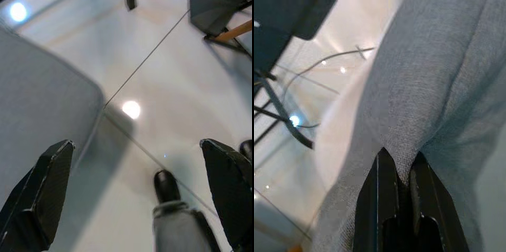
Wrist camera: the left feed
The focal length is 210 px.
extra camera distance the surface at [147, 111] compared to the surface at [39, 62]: 34 cm
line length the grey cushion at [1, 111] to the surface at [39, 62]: 10 cm
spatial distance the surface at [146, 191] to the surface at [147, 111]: 25 cm
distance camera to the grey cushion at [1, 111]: 32 cm
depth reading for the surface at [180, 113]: 67 cm
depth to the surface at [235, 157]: 9 cm
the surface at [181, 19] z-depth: 71 cm
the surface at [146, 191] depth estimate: 66 cm
